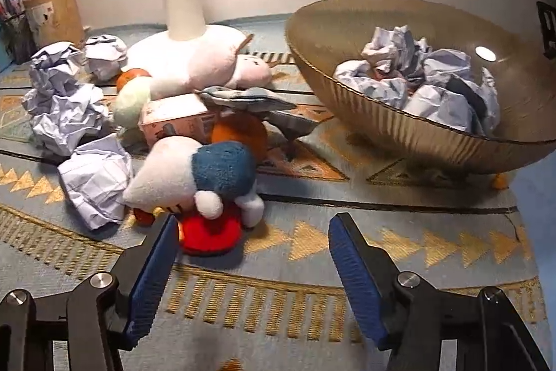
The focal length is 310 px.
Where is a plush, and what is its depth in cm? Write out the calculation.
Position in the image: (185, 174)
Edge pixels: (140, 168), (255, 186)
Apparent size = sqrt((255 - 140)^2 + (186 - 168)^2) = 116 px
Real size ≈ 7.0 cm
Depth = focal length * real size / apparent size = 310 * 7.0 / 116 = 18.7 cm
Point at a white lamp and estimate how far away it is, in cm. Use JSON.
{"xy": [165, 52], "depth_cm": 35.4}
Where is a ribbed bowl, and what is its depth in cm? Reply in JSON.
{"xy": [329, 32], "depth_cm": 30.0}
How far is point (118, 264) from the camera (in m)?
0.08
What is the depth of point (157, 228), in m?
0.10
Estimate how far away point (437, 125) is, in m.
0.13
